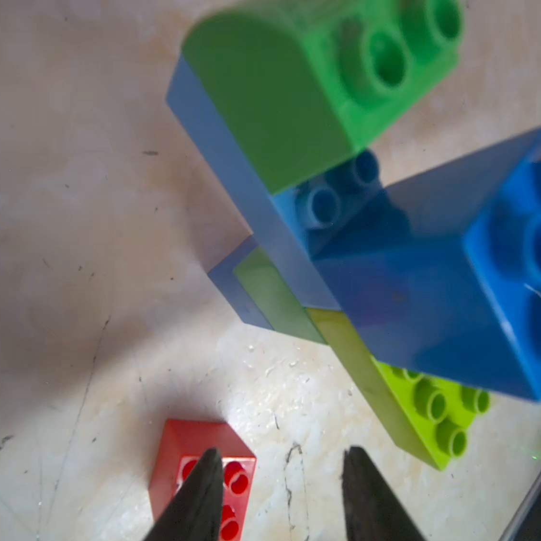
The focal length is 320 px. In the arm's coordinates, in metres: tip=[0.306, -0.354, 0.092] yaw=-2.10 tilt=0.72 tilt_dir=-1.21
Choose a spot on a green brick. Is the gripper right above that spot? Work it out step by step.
Green brick: at (425, 408)
Going straight down, the gripper lands at: (208, 402)
Offset right in the picture ≈ 0.033 m
Offset up in the picture ≈ 0.017 m
Picture right, in the arm's axes = (cos(yaw), sin(yaw)) = (cos(-2.10), sin(-2.10)) = (-0.505, -0.863)
Picture up, in the arm's axes = (-sin(yaw), cos(yaw)) = (0.863, -0.505)
Move = offset right * picture right + offset up * picture up = 0.033 * (-0.505, -0.863) + 0.017 * (0.863, -0.505) = (-0.002, -0.037) m
New position = tip + move = (0.306, -0.354) + (-0.002, -0.037) = (0.304, -0.391) m
Distance to move = sqrt((-0.002)^2 + (-0.037)^2) = 0.037 m
Lined up (within 0.02 m)? 0.037 >= 0.02, so no
